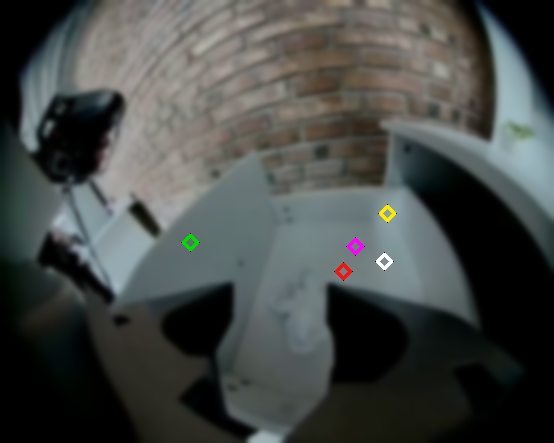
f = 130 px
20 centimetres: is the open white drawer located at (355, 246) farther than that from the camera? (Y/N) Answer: Y
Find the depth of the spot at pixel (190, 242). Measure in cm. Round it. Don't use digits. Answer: Twelve centimetres
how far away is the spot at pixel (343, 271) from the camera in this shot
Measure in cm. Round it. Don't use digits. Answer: Twenty-one centimetres
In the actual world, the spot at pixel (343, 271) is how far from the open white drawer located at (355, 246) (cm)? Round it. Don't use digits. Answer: Six centimetres
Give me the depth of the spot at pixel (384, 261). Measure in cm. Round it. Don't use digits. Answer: Nineteen centimetres
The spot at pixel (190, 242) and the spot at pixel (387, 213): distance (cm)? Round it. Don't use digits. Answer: Thirty-five centimetres
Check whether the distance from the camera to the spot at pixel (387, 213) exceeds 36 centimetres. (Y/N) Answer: N
